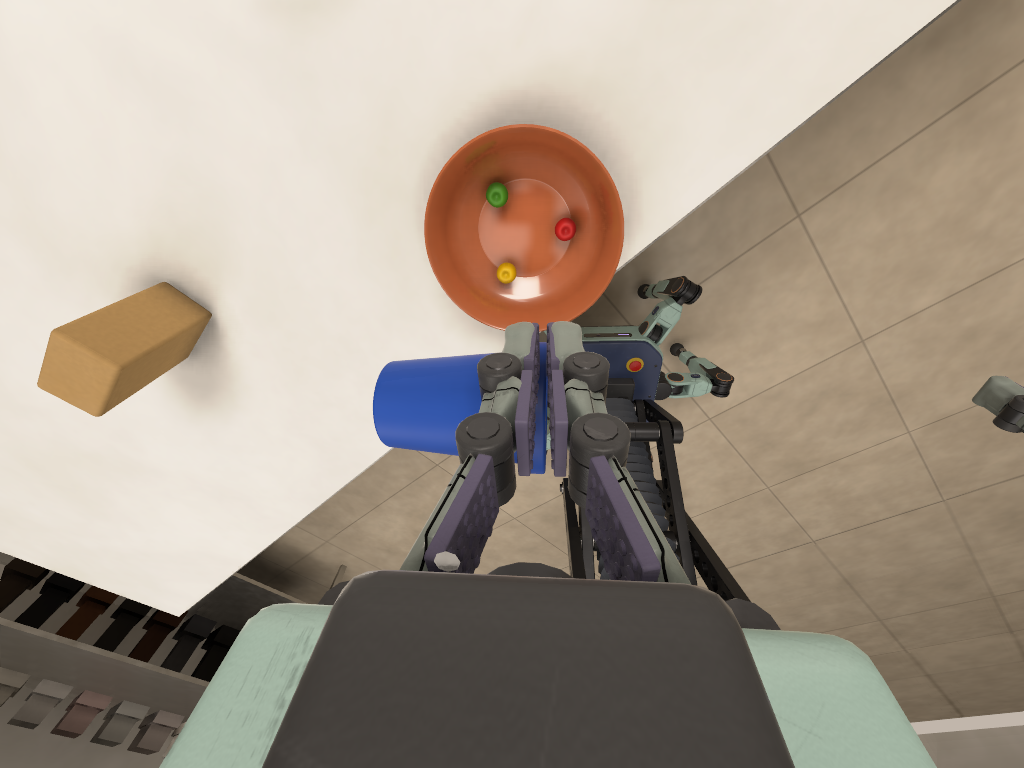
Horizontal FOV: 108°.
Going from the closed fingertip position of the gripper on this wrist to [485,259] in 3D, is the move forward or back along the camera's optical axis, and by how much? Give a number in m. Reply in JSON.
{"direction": "forward", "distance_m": 0.255}

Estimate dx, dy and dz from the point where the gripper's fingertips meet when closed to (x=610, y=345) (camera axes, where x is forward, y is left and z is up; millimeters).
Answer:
(883, -259, 100)

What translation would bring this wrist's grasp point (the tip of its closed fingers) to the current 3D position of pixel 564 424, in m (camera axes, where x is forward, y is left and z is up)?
(-0.041, -0.002, -0.016)

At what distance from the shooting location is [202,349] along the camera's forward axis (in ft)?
1.652

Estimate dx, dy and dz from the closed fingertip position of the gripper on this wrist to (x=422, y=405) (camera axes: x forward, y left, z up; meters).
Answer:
(0.026, 0.052, -0.015)

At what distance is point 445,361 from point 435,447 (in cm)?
4.1

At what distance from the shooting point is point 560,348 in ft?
0.419

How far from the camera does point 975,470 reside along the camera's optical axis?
5.152 feet

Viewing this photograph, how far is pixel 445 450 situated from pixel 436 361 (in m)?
0.042

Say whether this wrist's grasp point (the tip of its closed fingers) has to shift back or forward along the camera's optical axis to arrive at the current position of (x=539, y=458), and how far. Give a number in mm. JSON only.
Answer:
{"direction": "forward", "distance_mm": 20}

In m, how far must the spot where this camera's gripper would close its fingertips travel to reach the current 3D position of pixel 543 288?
0.282

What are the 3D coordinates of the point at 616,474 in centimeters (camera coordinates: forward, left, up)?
(8.3, -2.3, -2.0)

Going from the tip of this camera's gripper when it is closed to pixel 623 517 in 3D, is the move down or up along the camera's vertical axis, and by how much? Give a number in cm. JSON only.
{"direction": "down", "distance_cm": 3.2}

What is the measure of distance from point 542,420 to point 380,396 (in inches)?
2.97

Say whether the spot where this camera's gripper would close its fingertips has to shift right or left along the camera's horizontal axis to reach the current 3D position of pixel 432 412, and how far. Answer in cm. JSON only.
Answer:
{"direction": "left", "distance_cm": 4.7}

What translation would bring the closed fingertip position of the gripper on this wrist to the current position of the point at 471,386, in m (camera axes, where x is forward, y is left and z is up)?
(0.024, 0.029, -0.007)

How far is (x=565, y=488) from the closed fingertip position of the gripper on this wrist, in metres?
0.837

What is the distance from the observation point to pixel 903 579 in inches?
81.64

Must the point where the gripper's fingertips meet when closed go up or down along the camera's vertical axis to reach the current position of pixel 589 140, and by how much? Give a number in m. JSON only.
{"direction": "up", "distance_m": 0.213}

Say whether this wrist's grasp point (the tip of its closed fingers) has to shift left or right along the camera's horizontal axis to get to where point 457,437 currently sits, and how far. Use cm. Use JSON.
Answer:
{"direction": "left", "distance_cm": 2.5}
